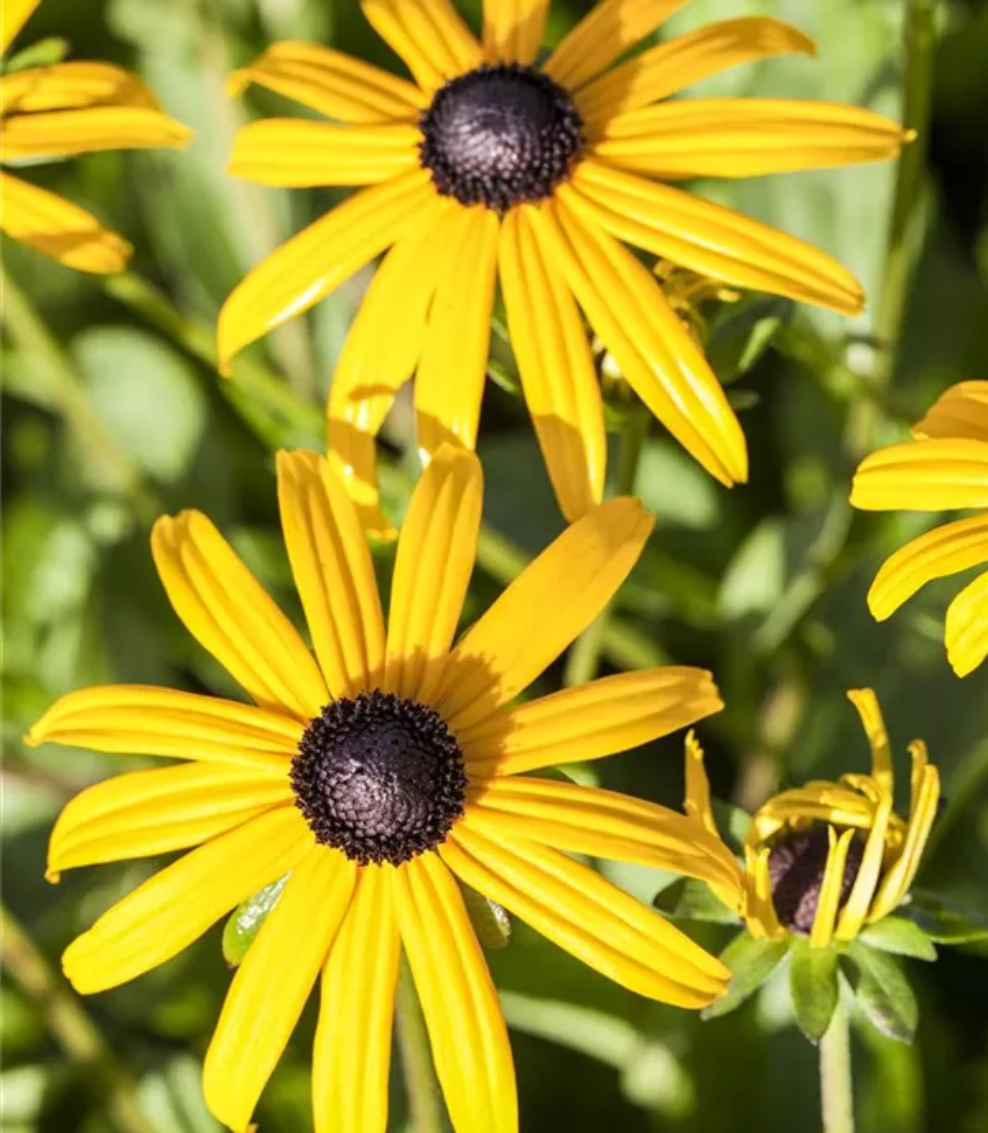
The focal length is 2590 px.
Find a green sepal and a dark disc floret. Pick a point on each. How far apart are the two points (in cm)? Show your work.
Green sepal: pixel (814, 987), depth ~ 22.7 cm
Dark disc floret: pixel (379, 778), depth ~ 22.9 cm
Gap across the image ~ 4.2 cm
Depth gap = 22.9 - 22.7 = 0.2 cm
Distance = sqrt(gap across the image**2 + depth gap**2) = sqrt(4.2**2 + 0.2**2) = 4.2 cm
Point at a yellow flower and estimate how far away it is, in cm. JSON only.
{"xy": [830, 843], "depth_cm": 22.7}
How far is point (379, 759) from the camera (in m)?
0.229
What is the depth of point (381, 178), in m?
0.262
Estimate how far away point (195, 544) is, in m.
0.240
